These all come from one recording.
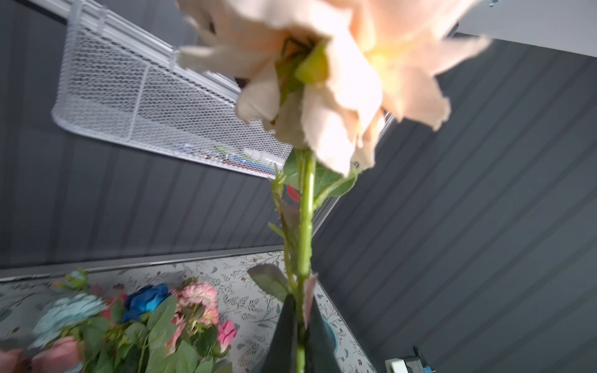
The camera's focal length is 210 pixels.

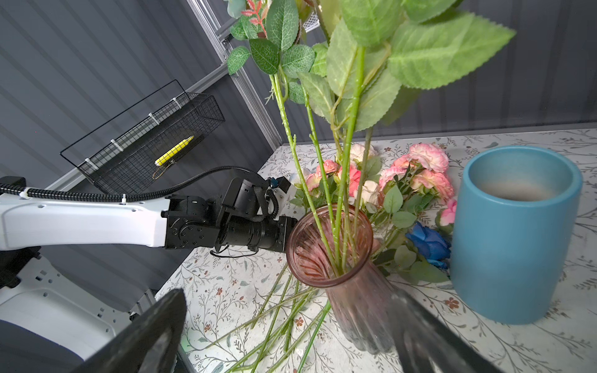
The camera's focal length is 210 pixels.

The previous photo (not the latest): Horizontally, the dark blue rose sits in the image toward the left.
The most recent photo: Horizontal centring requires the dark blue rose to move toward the left.
